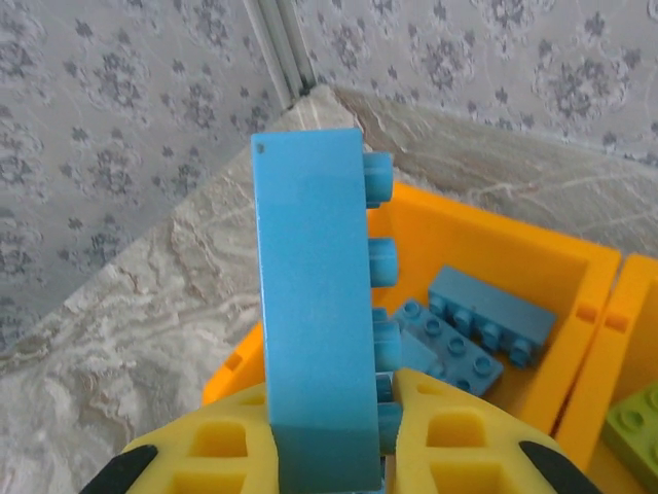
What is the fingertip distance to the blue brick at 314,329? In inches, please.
1.4in
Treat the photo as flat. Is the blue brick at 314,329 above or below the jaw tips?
above
